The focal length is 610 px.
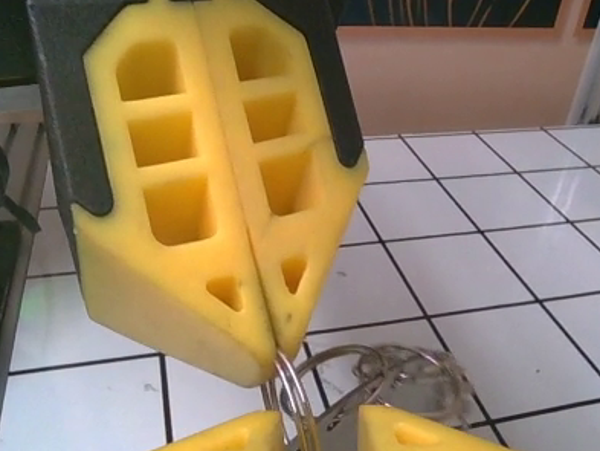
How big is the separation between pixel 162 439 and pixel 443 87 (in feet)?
1.953

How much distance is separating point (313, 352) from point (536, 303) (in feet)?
0.638

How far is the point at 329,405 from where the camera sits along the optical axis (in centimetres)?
39.0

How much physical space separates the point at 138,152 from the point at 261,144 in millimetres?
20

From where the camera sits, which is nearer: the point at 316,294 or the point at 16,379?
the point at 316,294

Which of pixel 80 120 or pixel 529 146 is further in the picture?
pixel 529 146

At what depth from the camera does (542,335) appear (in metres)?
0.455

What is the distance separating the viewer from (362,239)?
21.48 inches

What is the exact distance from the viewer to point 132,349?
41.9cm

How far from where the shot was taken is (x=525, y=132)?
30.13 inches

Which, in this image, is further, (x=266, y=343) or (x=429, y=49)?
(x=429, y=49)

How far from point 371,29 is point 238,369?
68.5cm

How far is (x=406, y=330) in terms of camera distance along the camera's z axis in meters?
0.451

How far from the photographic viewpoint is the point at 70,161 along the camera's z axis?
9.1 cm

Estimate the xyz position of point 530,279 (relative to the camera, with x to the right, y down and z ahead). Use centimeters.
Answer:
(19.8, 4.6, 51.4)

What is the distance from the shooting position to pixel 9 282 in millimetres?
466

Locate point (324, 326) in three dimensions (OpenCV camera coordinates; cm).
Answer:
(1.8, 7.5, 45.0)
